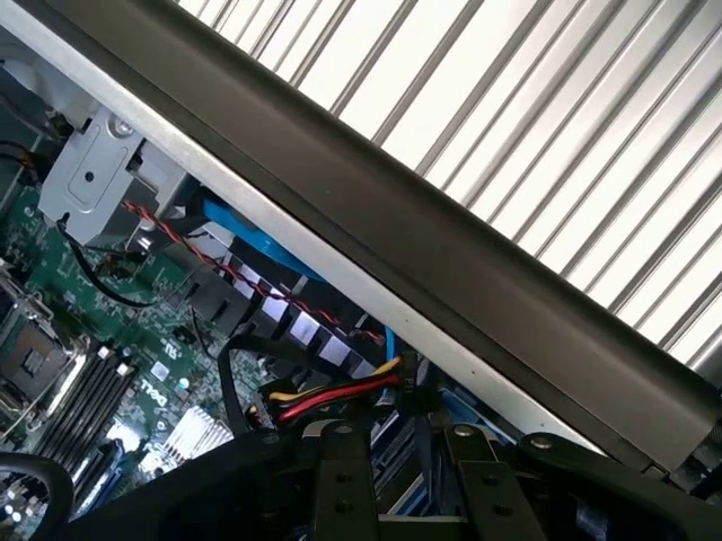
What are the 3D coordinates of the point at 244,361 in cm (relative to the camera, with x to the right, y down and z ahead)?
(-8.7, 6.4, 33.3)

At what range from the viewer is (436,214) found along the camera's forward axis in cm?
15.1

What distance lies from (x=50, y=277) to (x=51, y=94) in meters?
0.168

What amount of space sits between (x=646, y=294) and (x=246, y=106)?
11.13 inches

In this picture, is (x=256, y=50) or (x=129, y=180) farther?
(x=256, y=50)

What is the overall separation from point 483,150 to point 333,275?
205mm

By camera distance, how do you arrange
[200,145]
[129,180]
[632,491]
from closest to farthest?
1. [632,491]
2. [200,145]
3. [129,180]

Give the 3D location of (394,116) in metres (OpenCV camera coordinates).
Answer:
(0.025, -0.117, 0.326)

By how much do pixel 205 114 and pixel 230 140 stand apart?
0.014 m

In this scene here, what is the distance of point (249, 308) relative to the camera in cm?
24.8

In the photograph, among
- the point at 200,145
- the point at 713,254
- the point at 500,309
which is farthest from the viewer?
the point at 713,254

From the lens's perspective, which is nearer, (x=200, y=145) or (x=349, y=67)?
(x=200, y=145)

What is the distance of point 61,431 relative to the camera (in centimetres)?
36.3

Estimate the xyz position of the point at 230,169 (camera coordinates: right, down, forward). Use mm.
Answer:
(-48, -39, 164)

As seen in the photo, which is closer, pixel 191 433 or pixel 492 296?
pixel 492 296

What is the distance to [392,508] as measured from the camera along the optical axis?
17.9 cm

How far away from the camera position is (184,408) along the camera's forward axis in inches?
13.59

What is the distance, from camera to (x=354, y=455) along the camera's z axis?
0.091 metres

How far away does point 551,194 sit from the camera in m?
0.308

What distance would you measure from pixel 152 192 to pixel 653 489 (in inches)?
10.82

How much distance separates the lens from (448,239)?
0.149m

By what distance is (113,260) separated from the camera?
0.347 m

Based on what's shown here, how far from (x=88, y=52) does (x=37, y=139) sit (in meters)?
0.221
